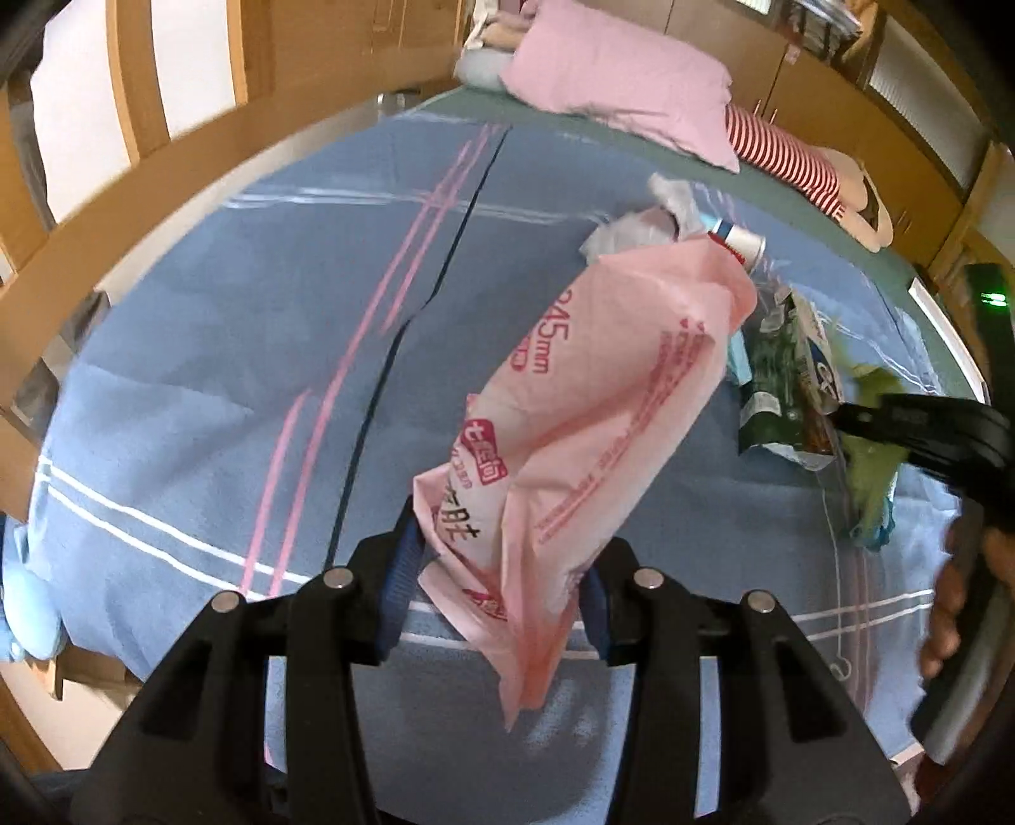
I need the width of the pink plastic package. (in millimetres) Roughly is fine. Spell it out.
Fifty-two millimetres
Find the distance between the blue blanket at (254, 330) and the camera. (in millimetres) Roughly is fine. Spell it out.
Two hundred three millimetres
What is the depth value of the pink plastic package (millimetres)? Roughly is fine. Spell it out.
Ninety-two millimetres
